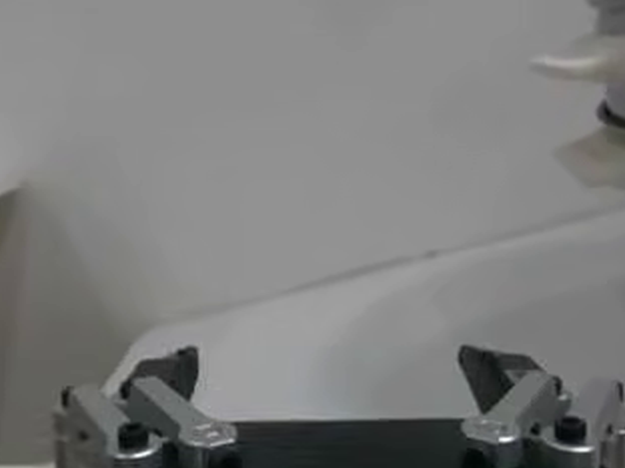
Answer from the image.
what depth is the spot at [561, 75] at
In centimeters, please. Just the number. 34.0
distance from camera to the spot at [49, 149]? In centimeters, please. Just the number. 71.1
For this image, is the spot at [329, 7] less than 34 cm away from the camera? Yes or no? No
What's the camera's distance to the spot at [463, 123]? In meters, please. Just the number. 0.669
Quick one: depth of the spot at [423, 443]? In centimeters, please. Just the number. 16.9
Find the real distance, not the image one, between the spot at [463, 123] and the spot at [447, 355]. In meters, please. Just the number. 0.266
